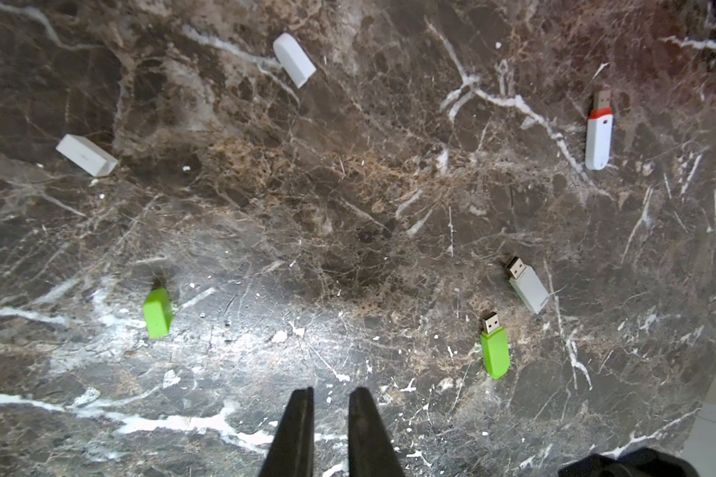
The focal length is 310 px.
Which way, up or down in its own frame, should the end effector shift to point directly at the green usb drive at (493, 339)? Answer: down
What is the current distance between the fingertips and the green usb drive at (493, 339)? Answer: 7.7 in
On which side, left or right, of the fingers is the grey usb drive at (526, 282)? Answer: right
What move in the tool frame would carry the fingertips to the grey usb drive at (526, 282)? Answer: 6.1 in to the right, 2.1 in down and 5.3 in forward
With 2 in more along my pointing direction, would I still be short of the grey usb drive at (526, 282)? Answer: yes
